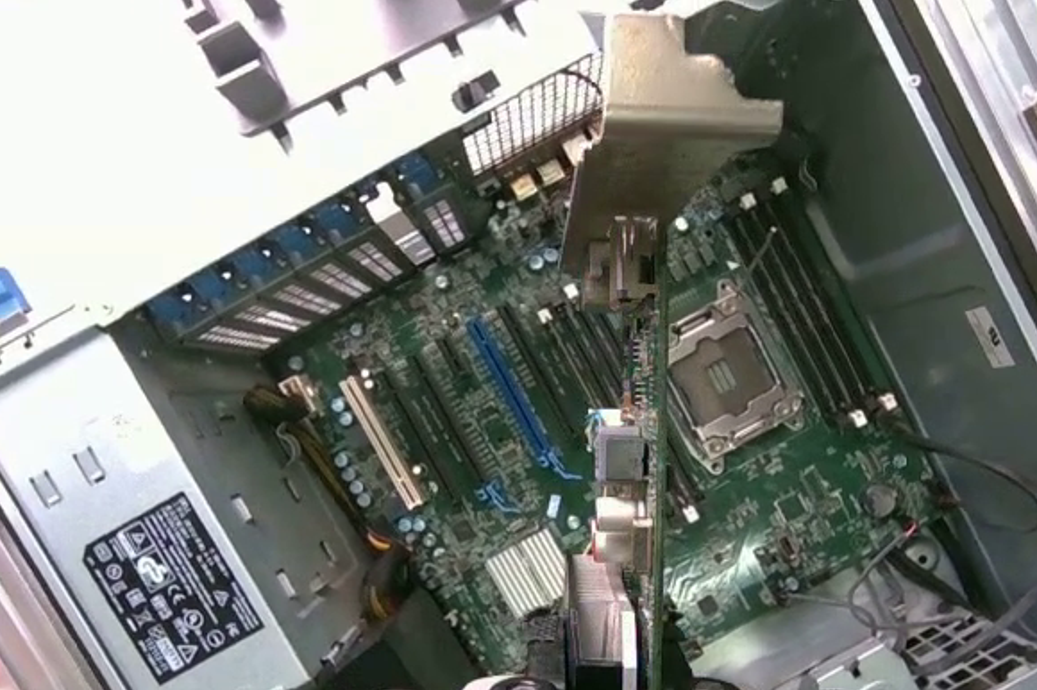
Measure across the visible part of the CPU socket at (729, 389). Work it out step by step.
Actual size ≈ 8.5 cm
Endpoints: (682, 318), (760, 436)
Size in pixels = √((760 - 682)² + (436 - 318)²) = 141 px
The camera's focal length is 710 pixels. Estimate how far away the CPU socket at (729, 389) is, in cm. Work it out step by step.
Distance = focal length · actual size / size in pixels = 710 · 8.5 / 141 = 42.8 cm
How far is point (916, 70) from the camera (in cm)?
27.4
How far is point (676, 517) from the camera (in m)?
0.426
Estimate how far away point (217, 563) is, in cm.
28.2
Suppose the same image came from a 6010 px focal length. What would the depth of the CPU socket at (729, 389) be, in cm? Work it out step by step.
Distance = focal length · actual size / size in pixels = 6010 · 8.5 / 141 = 362.3 cm
